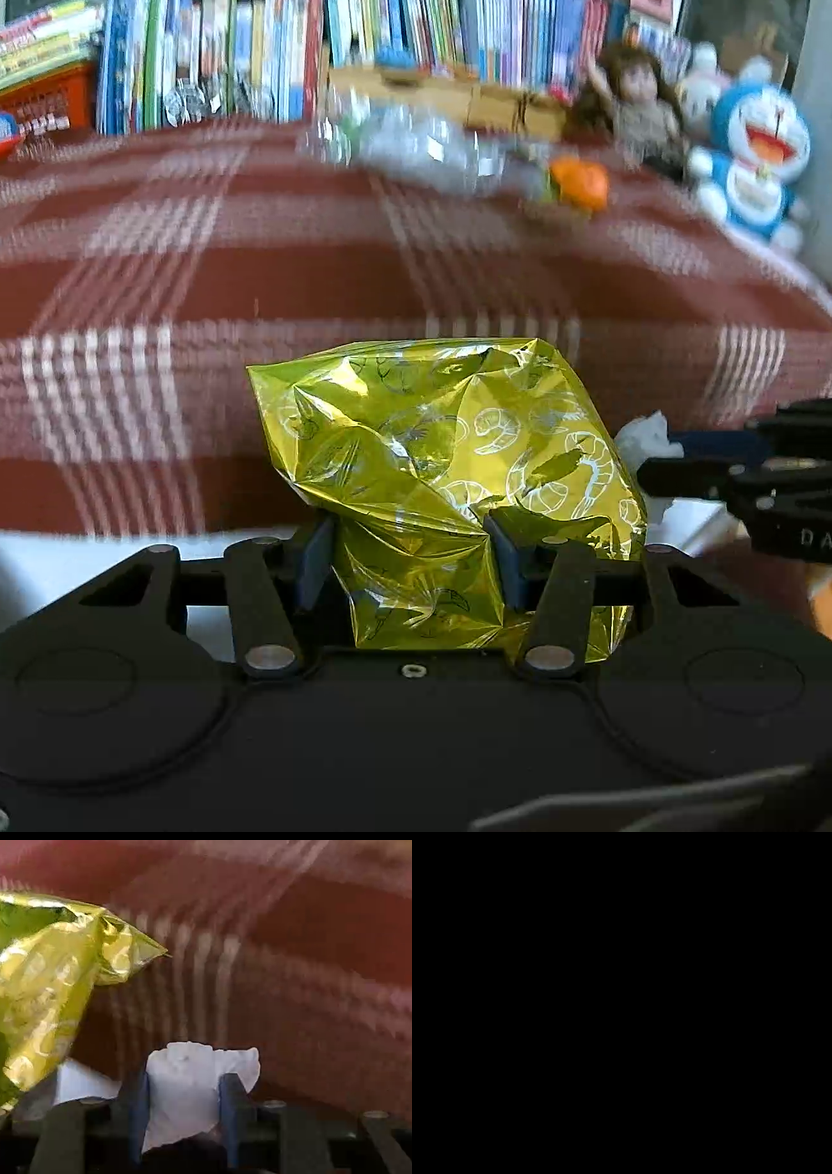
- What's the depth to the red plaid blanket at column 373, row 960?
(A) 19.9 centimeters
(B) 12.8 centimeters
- (A) 19.9 centimeters
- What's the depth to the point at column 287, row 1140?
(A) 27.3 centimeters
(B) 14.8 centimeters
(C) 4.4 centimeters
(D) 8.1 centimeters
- (D) 8.1 centimeters
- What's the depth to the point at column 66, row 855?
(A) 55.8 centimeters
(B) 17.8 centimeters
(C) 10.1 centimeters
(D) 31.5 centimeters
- (D) 31.5 centimeters
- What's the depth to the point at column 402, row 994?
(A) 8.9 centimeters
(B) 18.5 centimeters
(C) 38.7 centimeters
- (B) 18.5 centimeters
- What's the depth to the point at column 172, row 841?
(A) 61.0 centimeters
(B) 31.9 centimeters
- (B) 31.9 centimeters
